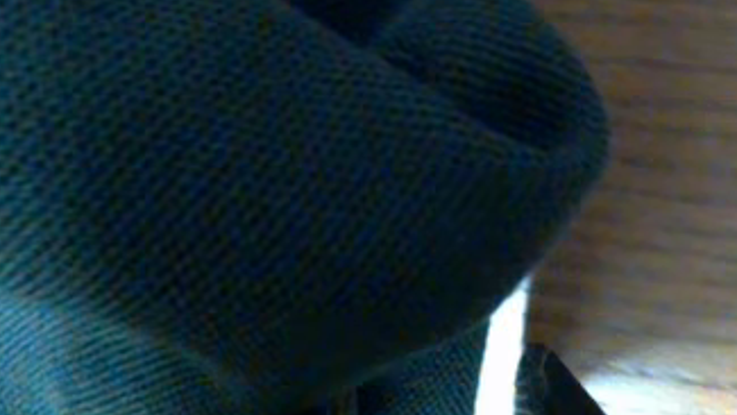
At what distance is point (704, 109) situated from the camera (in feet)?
0.264

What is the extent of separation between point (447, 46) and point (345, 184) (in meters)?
0.018

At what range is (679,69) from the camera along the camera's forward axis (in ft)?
0.260

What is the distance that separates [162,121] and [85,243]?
14 millimetres

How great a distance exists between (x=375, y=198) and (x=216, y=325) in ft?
0.067

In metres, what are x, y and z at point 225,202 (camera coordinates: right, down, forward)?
(-0.013, -0.001, 0.071)

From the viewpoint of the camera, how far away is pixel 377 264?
7.4 centimetres

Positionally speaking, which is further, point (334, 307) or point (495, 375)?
point (495, 375)

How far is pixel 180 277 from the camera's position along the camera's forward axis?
7.3 cm

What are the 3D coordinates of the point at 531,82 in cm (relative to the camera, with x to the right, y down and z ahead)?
(1.7, -1.3, 7.6)

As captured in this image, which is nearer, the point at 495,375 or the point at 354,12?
the point at 354,12

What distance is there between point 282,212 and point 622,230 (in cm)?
4.3

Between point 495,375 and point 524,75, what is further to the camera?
point 495,375

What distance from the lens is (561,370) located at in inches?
3.38

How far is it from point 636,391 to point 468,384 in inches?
0.92

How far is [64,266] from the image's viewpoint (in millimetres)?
73

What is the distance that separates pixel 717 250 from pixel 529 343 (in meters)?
0.027

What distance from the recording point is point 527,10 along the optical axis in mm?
76

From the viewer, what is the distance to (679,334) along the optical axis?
93mm

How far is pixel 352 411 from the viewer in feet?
0.288

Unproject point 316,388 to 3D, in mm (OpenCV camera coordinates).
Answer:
(-5, 19, 81)
